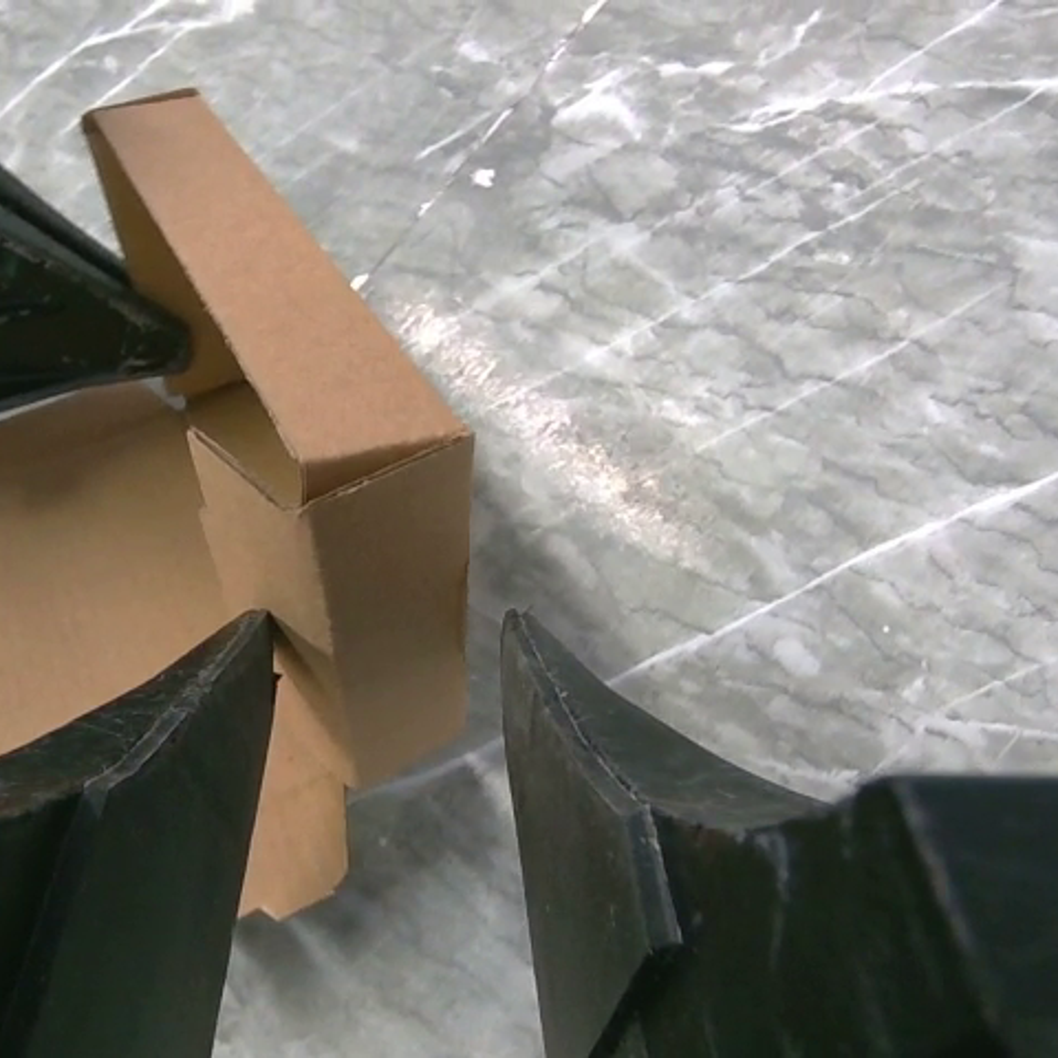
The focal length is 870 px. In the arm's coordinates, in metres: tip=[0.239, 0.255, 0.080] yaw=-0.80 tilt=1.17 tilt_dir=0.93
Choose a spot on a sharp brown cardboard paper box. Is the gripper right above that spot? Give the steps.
Sharp brown cardboard paper box: pixel (314, 452)
Going straight down, the gripper lands at: (383, 631)
Error right in the picture: about 0.008 m (measured parallel to the ground, though from here the point appears left of the landing spot)
Error up in the picture: about 0.018 m
Picture right, in the arm's axes = (cos(yaw), sin(yaw)) = (cos(-0.80), sin(-0.80)) = (0.697, -0.717)
Picture up, in the arm's axes = (-sin(yaw), cos(yaw)) = (0.717, 0.697)
Move = error right * picture right + error up * picture up = 0.008 * (0.697, -0.717) + 0.018 * (0.717, 0.697) = (0.018, 0.007) m
Target = tip + move = (0.239, 0.255) + (0.018, 0.007) = (0.257, 0.262) m
Length of the move = sqrt(0.018^2 + 0.007^2) = 0.019 m
Lined up (within 0.02 m)? 0.019 < 0.02, so yes
